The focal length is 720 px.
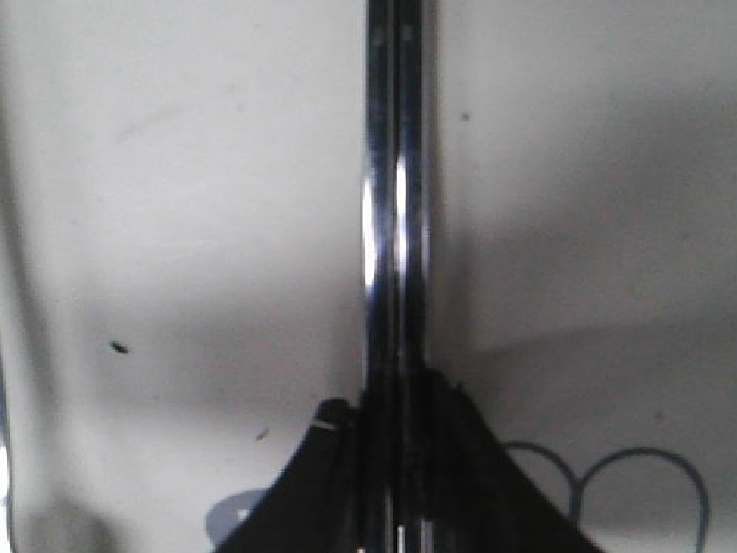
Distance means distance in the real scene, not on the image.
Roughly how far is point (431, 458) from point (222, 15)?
0.075m

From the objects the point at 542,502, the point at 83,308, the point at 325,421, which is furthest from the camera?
the point at 83,308

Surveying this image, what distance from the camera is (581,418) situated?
125 mm

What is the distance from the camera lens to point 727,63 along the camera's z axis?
0.107 meters

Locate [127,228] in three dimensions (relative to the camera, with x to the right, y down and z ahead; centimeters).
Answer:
(-4.0, -0.8, 12.2)

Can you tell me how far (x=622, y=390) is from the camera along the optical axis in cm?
12.3

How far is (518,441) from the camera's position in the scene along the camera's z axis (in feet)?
0.416

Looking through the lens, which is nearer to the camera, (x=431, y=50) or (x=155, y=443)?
(x=431, y=50)

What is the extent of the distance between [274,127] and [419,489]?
65 millimetres

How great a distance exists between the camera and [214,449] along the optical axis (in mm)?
132

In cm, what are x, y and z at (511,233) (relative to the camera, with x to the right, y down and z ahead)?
(2.3, -0.7, 11.7)

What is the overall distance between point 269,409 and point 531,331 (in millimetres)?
48

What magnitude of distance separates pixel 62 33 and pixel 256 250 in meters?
0.045

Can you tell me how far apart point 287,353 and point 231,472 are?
2.6 cm

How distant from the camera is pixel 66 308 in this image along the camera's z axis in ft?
0.415

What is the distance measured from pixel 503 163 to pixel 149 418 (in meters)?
0.076

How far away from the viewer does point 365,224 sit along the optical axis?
0.385 feet

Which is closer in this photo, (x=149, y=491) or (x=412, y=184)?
(x=412, y=184)

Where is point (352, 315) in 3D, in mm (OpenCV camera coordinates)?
(-3, 7, 123)

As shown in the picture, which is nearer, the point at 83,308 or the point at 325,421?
the point at 325,421

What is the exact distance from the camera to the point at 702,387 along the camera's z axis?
121 millimetres

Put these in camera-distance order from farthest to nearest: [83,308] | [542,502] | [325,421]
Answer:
[83,308]
[325,421]
[542,502]

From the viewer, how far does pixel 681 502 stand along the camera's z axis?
0.127 meters
